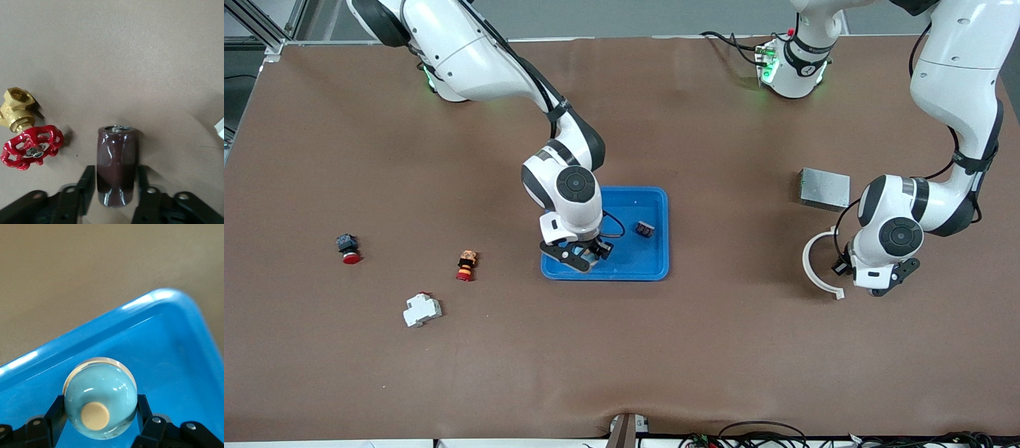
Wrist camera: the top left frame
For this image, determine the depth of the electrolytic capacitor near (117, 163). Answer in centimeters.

13.6 cm

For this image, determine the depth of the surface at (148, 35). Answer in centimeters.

14.6 cm

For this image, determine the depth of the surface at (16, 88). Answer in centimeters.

18.4 cm

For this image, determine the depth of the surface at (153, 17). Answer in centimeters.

14.3 cm

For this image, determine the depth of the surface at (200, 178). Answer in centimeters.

14.1 cm

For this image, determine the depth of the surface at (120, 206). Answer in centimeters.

14.1 cm

